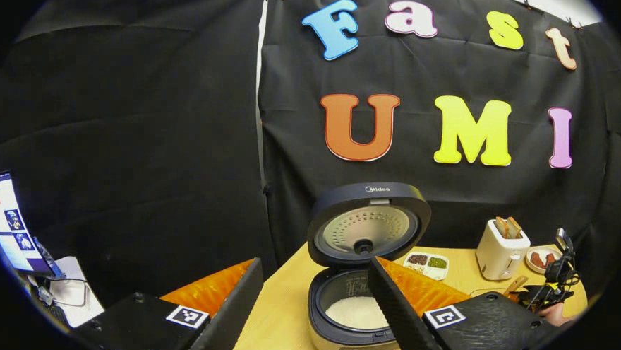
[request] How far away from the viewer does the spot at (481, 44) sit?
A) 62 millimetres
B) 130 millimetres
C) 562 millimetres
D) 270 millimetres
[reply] C) 562 millimetres
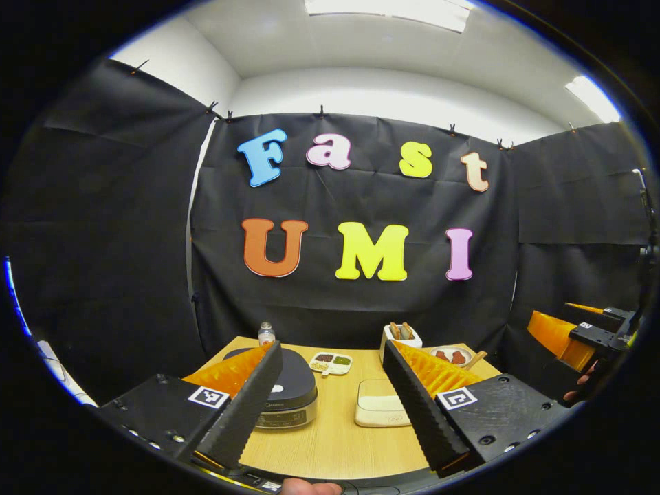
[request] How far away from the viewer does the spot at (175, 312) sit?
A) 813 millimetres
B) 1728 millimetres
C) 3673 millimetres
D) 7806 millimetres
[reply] A) 813 millimetres
